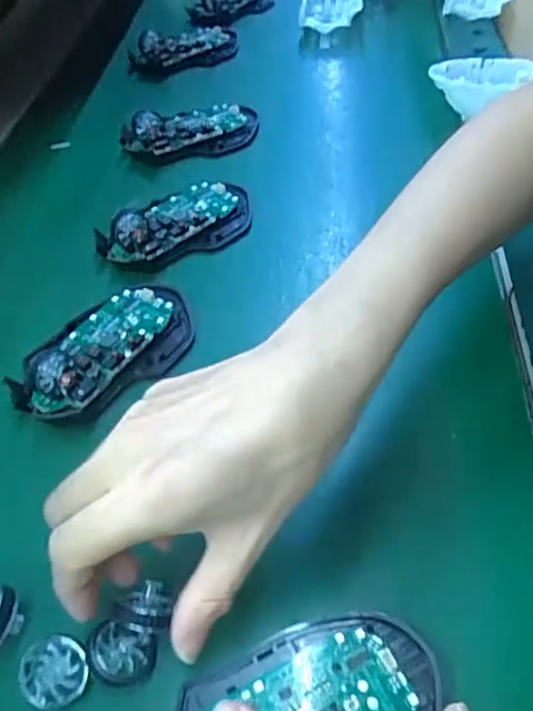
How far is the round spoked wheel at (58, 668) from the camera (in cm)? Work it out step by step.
Edge pixels: (53, 634), (53, 710)
Physical size ≈ 3.0 cm
Apparent size = 710 - 634 = 76 px
Focal length ≈ 580 px
Depth = focal length * physical size / apparent size = 580 * 3.0 / 76 = 22.9 cm
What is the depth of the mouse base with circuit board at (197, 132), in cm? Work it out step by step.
Edge pixels: (120, 139), (259, 126)
Physical size ≈ 11.9 cm
Apparent size = sqrt((259 - 120)^2 + (139 - 126)^2) = 140 px
Depth = focal length * physical size / apparent size = 580 * 11.9 / 140 = 49.3 cm
